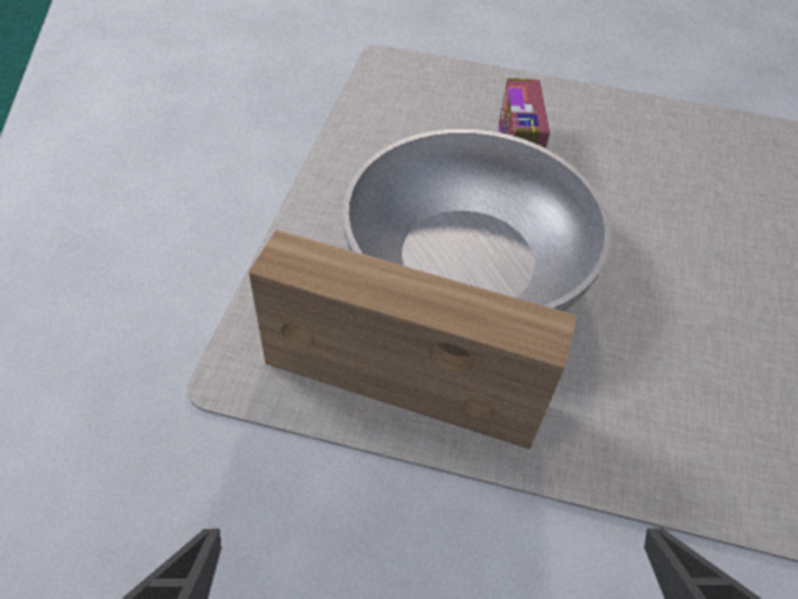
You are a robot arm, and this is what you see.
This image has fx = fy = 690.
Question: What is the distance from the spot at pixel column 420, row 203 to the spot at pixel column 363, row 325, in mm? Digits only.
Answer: 146

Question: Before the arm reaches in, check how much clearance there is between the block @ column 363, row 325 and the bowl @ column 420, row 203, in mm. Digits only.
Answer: 6

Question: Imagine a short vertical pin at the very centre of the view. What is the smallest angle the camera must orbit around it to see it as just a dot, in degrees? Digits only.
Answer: 39

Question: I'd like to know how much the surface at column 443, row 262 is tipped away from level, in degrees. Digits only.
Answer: 0

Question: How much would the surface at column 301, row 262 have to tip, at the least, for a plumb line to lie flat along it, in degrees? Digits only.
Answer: 90

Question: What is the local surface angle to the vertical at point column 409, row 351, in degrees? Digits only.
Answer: 0

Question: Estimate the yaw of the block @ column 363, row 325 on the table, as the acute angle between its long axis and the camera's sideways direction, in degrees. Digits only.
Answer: 19

